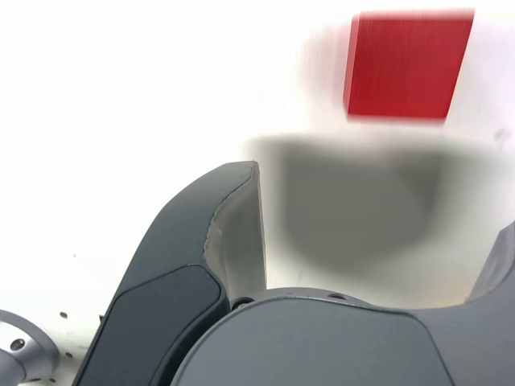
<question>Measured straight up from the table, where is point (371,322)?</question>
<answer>13.8cm</answer>
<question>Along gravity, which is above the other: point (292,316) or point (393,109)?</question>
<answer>Point (292,316)</answer>
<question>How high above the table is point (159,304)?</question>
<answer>13.6cm</answer>
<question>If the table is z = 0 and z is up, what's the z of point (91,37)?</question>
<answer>0.0cm</answer>
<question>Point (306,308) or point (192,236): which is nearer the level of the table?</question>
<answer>Point (192,236)</answer>
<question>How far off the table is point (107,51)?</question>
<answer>0.0cm</answer>
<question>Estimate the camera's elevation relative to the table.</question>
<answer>17.9cm</answer>
